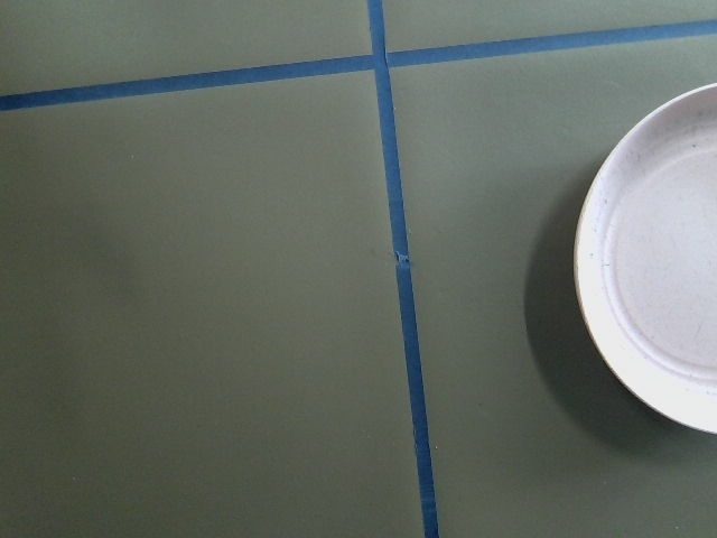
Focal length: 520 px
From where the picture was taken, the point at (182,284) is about 13.9 in away.
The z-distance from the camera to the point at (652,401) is 13.2 in.
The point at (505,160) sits 13.9 in from the camera.
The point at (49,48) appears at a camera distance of 13.7 in.
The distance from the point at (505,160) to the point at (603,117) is 2.9 in.
